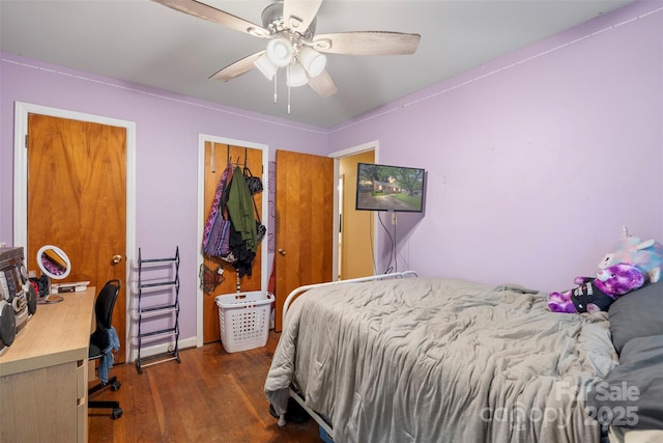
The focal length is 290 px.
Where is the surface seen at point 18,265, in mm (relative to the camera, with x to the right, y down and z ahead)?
(-1624, 225, 1523)

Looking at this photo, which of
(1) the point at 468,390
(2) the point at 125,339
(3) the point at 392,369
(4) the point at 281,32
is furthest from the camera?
(2) the point at 125,339

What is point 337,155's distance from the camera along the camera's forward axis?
12.1ft

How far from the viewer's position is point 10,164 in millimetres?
2148

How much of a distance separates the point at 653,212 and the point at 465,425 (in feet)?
5.00

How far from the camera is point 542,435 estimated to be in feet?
2.63

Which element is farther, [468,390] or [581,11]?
[581,11]

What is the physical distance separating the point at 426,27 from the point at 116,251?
2948mm

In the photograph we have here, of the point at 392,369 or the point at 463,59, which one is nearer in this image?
the point at 392,369

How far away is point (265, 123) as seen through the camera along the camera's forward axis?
11.1 feet

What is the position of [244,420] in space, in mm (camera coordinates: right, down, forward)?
(-553, 1272, 1881)

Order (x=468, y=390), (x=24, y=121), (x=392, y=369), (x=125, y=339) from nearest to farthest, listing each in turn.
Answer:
(x=468, y=390) → (x=392, y=369) → (x=24, y=121) → (x=125, y=339)

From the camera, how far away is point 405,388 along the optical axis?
3.79 ft

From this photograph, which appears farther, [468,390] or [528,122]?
[528,122]

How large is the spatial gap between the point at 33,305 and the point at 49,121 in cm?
152

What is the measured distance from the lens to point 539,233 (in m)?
1.94

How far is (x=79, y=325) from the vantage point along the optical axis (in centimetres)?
149

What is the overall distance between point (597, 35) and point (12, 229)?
160 inches

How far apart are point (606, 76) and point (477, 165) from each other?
849mm

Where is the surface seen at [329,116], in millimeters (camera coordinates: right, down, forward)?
(-18, -1212, 3406)

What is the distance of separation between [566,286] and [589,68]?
131 centimetres

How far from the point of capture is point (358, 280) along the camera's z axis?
2361mm

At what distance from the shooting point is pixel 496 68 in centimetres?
216
